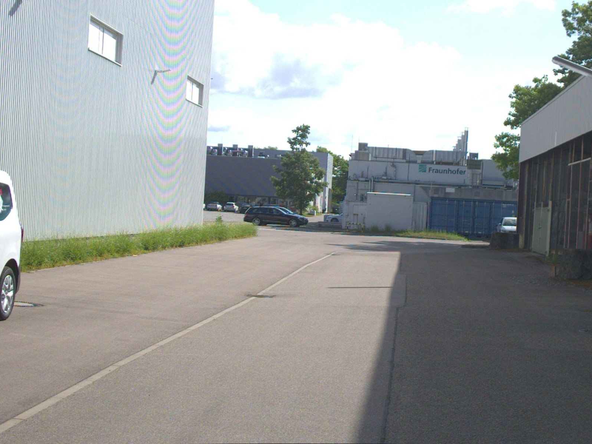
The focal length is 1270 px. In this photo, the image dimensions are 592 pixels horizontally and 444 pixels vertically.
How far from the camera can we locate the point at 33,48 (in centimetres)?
3043

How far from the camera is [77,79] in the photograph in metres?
34.5

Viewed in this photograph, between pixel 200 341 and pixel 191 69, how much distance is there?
37455 millimetres

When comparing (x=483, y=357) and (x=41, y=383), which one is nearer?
(x=41, y=383)

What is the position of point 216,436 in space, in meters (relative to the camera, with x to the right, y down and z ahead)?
(-0.53, 1.43, 8.53)

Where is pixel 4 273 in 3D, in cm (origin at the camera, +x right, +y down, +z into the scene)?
(-333, 58, 1447)

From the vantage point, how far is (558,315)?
1973cm

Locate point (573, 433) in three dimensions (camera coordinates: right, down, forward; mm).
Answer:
(1980, 1495, 9046)

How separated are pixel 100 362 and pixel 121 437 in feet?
12.0

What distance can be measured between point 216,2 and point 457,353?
144 feet

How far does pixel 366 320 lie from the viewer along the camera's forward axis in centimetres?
1763

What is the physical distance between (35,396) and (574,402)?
4.38 metres

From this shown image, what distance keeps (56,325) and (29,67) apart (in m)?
16.4

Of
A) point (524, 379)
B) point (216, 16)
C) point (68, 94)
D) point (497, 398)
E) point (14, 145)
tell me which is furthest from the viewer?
point (216, 16)

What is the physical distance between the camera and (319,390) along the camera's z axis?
10747mm

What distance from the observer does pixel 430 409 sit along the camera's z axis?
32.5 ft

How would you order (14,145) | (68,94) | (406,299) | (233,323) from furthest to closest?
(68,94) → (14,145) → (406,299) → (233,323)

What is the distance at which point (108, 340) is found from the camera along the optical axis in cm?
1388

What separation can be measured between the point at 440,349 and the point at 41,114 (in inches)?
766

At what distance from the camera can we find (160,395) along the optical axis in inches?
404

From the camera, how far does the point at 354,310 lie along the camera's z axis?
19.4m

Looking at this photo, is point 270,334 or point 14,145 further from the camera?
point 14,145

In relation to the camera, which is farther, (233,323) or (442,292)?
(442,292)
